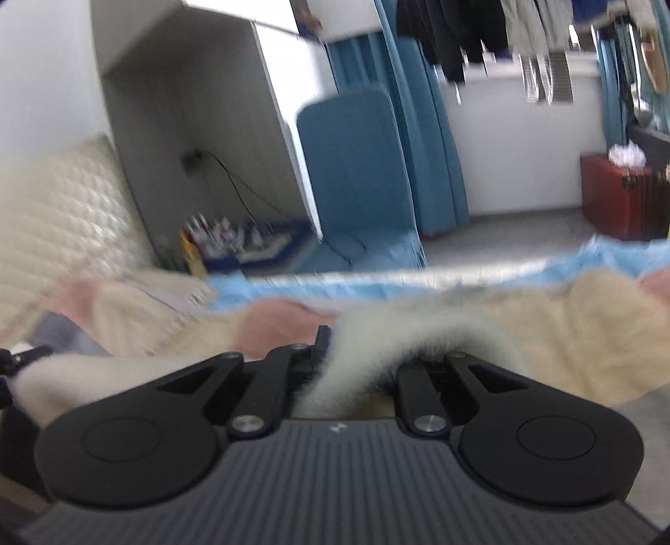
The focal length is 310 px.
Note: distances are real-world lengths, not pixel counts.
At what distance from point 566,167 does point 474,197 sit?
65.4cm

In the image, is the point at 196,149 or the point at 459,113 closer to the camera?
the point at 196,149

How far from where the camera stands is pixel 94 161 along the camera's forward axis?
2.312ft

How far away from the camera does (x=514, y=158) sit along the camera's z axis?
5.133 ft

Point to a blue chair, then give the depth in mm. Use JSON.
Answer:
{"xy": [356, 176], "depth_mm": 1041}

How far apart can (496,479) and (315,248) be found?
3.483 ft

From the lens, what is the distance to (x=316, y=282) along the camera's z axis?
1.848 feet

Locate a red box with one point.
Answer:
(619, 196)

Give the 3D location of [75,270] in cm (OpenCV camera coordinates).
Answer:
(-74.4, 2.6, 63.2)

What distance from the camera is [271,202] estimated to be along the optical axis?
1.171m

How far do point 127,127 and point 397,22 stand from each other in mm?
1189

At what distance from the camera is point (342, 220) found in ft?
3.653

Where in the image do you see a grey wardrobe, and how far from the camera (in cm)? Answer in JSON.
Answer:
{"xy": [201, 105], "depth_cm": 103.8}

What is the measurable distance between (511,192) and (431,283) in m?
1.583

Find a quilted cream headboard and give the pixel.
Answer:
(55, 209)

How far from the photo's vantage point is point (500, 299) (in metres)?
0.351

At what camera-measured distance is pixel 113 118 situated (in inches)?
30.54

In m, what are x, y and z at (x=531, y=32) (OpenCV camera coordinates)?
(0.734, -0.880, 0.782)

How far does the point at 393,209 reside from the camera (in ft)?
3.409

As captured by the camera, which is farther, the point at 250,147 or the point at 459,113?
the point at 459,113

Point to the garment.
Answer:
(55,377)

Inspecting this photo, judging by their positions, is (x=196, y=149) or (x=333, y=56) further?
(x=333, y=56)
